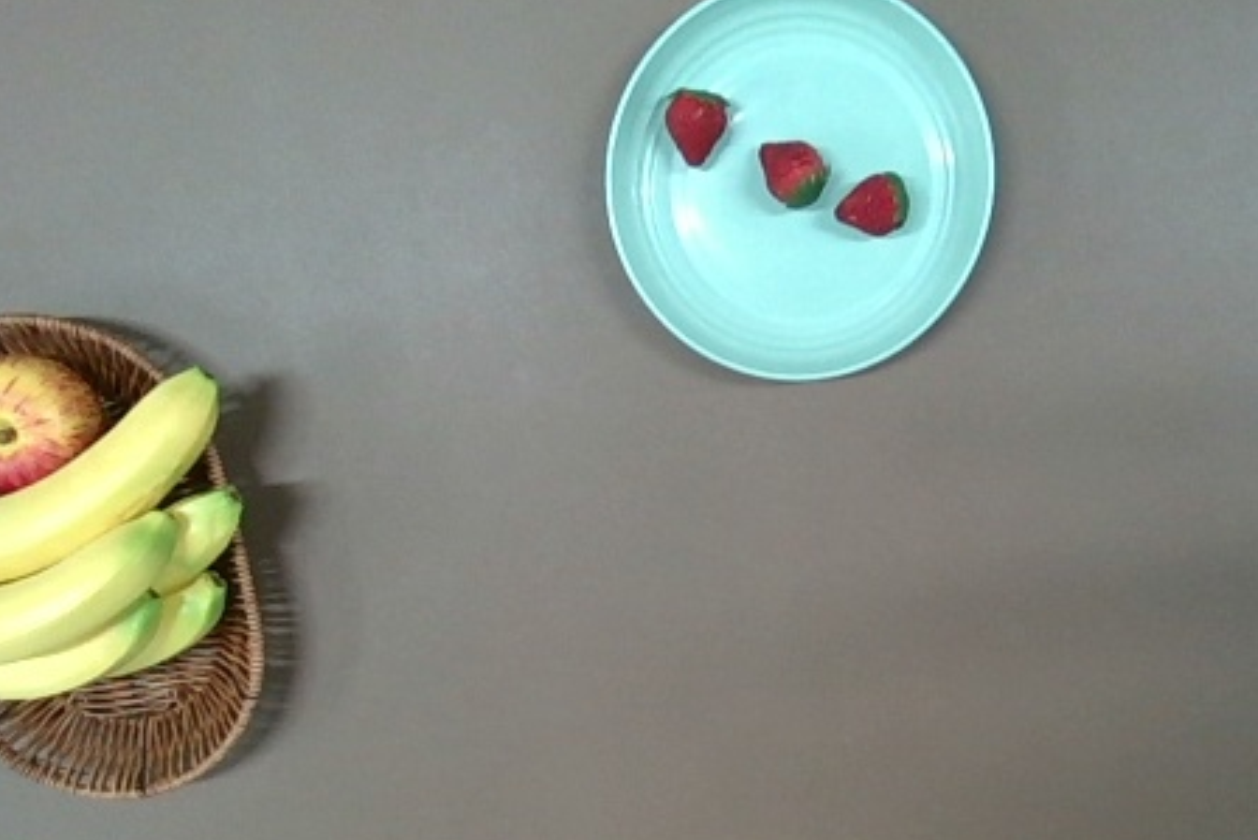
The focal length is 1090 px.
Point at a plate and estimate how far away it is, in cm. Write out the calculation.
Location: (773, 290)
Edge pixels: (607, 176), (992, 176)
Size in the image = 992 - 607 = 385 px
Real size ≈ 19.7 cm
Distance = focal length × real size / size in the image = 1090 × 19.7 / 385 = 55.8 cm
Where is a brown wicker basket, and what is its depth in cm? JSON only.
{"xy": [136, 734], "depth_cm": 65.3}
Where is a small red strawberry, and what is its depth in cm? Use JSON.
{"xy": [692, 113], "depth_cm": 54.0}
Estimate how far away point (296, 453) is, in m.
0.621
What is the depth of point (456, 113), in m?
0.574
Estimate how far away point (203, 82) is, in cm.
57.4
